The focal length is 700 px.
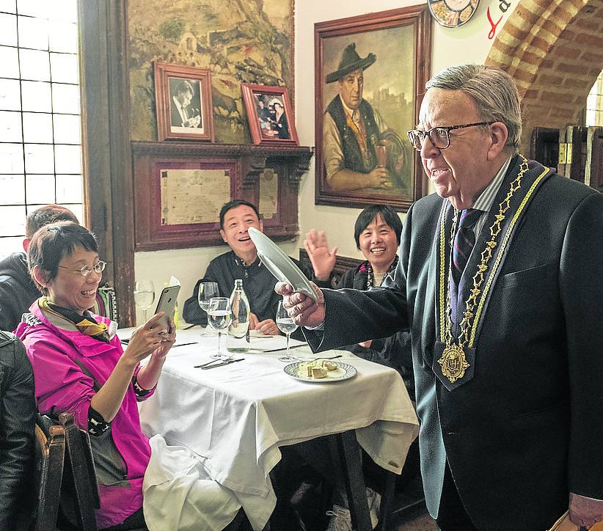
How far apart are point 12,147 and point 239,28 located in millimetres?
1671

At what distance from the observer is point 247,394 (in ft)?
8.84

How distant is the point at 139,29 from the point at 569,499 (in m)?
3.60

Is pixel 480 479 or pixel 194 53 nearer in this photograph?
pixel 480 479

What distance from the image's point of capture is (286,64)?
4.92 meters

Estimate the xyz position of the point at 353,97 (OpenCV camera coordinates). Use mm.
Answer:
(338, -1099, 4543)

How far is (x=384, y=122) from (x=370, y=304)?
2.61 meters

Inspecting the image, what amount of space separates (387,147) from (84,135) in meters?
1.84

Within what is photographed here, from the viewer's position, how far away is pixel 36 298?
330 centimetres

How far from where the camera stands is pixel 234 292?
3180mm

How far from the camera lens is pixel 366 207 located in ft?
14.9

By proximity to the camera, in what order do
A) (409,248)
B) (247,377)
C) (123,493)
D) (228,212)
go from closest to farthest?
(409,248) < (123,493) < (247,377) < (228,212)

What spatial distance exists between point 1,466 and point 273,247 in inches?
40.8

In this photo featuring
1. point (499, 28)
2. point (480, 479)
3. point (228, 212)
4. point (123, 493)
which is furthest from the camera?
point (228, 212)

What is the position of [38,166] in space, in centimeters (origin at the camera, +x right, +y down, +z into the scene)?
(-154, -58, 406)

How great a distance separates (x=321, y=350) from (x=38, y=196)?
271 cm

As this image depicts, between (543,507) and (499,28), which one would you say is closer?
(543,507)

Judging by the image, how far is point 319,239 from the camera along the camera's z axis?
278 cm

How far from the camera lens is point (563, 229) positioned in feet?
5.16

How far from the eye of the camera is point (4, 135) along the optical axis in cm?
393

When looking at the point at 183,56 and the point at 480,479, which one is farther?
the point at 183,56

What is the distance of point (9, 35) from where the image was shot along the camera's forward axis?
388 cm

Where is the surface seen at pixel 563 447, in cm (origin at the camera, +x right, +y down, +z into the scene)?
(63, 43, 166)
